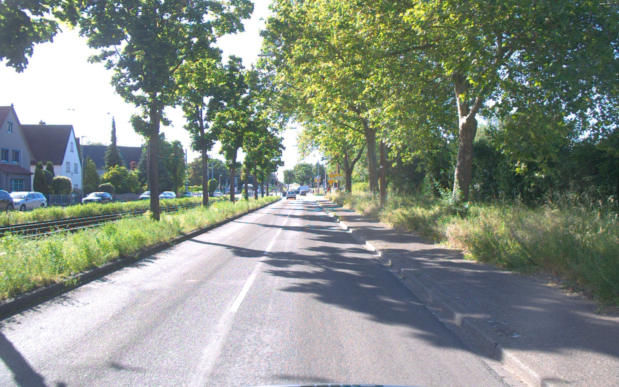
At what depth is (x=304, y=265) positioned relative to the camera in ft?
34.4

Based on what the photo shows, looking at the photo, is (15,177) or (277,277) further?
(15,177)

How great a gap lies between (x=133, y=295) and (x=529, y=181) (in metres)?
20.7

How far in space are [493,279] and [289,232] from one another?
11.3 meters

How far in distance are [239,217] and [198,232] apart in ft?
35.2

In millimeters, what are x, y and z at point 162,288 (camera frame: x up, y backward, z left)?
(-1458, -8135, 2385)

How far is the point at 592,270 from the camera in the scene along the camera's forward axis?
6.49 m

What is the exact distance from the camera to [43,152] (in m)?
66.3

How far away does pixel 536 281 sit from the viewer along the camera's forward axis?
795 cm

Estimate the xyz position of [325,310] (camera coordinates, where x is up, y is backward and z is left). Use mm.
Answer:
(-1474, -6722, -136)

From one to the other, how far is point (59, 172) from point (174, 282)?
63.8 meters

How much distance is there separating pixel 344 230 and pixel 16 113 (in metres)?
47.8

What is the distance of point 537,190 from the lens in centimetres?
2349

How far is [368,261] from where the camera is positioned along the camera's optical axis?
37.0ft

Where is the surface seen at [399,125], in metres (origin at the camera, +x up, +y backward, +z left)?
(2.48, -20.90, -3.43)

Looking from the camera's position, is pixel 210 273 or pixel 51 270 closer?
pixel 51 270

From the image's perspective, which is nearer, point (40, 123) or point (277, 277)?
point (277, 277)

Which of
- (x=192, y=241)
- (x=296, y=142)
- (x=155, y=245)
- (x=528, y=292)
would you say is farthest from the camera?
(x=296, y=142)

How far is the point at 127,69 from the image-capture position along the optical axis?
15624 mm

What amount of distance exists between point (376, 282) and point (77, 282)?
4.83 meters

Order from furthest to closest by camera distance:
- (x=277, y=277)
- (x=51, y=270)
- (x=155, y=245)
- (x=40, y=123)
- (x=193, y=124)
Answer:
(x=40, y=123)
(x=193, y=124)
(x=155, y=245)
(x=277, y=277)
(x=51, y=270)

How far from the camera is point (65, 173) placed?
66.6 meters

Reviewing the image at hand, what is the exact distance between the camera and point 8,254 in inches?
336
